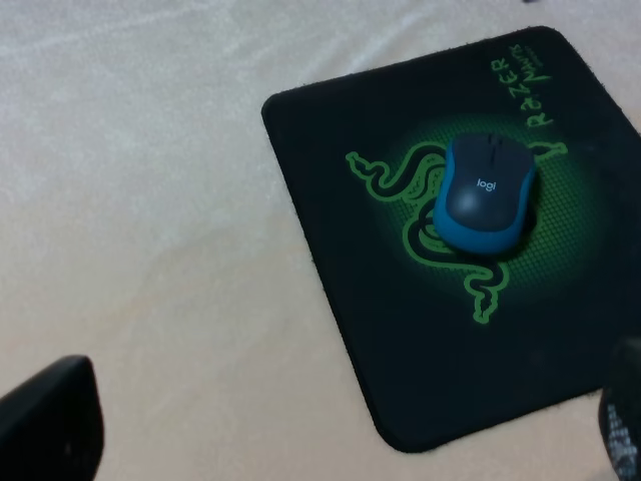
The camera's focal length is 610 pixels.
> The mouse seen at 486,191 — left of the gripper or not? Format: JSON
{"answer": false}
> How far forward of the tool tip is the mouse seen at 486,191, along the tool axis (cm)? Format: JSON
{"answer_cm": 24.8}
